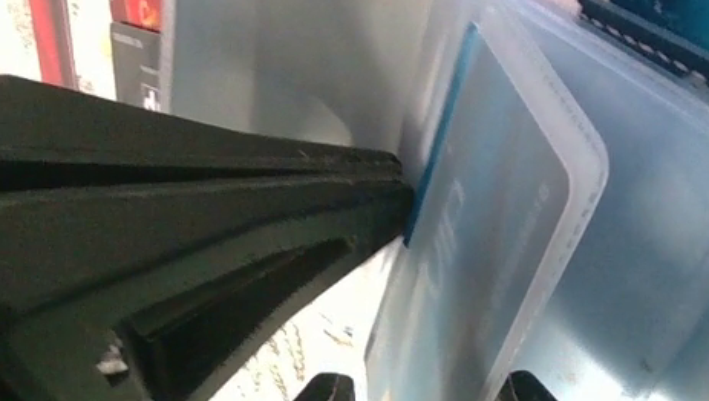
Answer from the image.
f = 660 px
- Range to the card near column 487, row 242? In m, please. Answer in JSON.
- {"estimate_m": 0.091}
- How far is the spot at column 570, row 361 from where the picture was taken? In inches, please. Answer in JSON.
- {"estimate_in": 3.9}
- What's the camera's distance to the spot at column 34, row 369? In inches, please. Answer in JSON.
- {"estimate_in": 3.8}
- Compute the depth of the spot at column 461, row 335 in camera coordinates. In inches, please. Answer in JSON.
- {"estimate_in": 3.9}
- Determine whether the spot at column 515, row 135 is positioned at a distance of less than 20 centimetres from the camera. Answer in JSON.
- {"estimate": true}
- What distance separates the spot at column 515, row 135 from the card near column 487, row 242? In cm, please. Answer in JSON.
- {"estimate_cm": 1.6}
